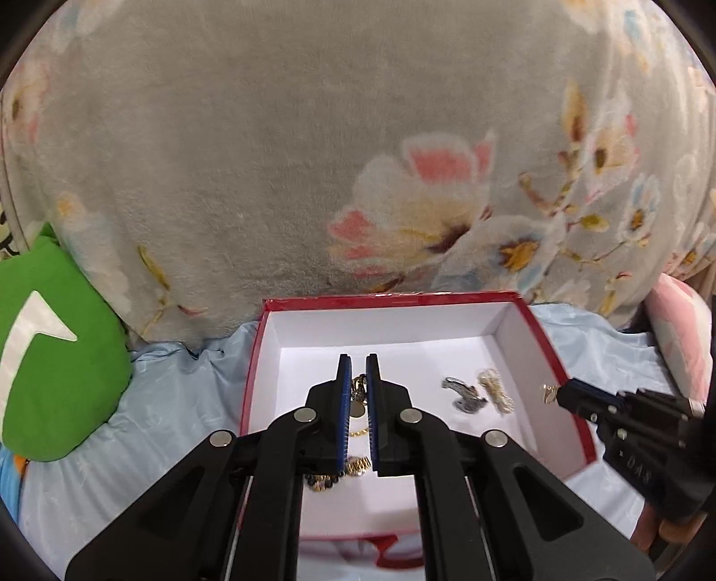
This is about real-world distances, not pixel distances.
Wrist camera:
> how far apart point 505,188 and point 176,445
A string stretched from point 505,188 to point 176,445 would measure 47.9 centimeters.
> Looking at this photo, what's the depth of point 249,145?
Judging by eye, point 249,145 is 20.5 centimeters from the camera.
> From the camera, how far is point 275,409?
Point 275,409 has a depth from the camera of 28.8 centimeters.
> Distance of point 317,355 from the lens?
Looking through the camera, point 317,355 is about 35.0 centimeters away.
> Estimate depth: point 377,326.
In this image, the depth of point 377,326 is roughly 34.3 centimeters.
